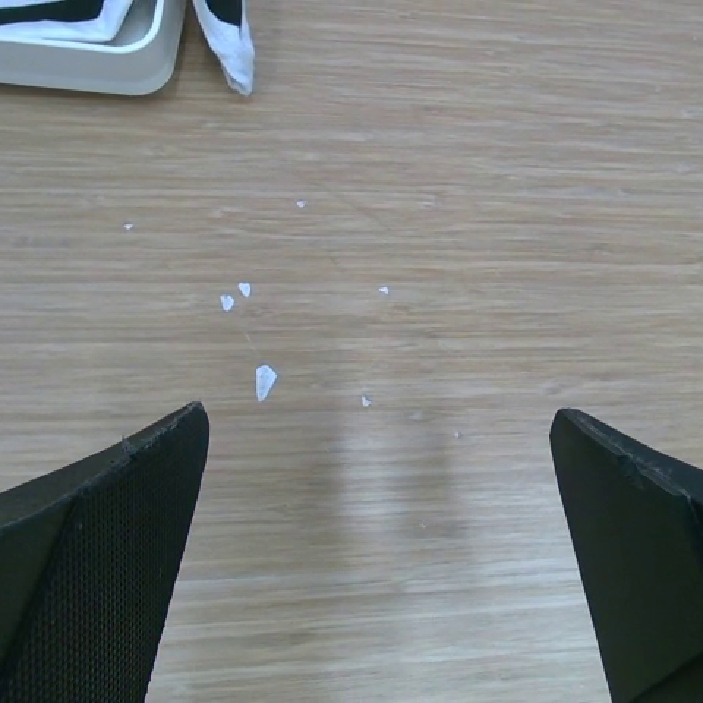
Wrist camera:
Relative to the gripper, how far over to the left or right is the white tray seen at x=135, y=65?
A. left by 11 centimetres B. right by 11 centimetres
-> A
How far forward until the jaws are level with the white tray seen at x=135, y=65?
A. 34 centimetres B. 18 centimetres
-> B
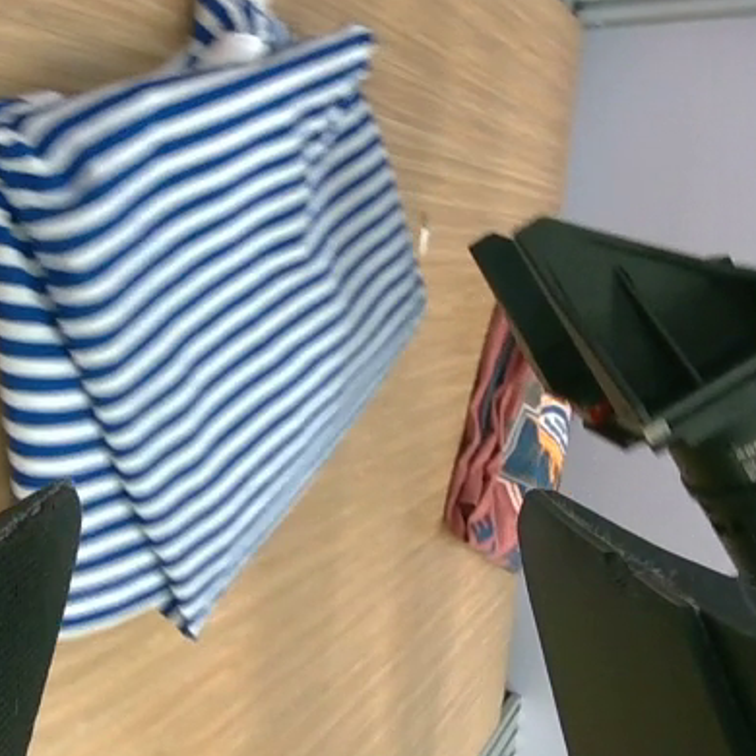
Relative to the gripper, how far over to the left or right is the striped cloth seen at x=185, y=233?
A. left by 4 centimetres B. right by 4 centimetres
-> A
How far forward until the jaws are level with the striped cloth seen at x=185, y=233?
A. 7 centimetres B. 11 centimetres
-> B
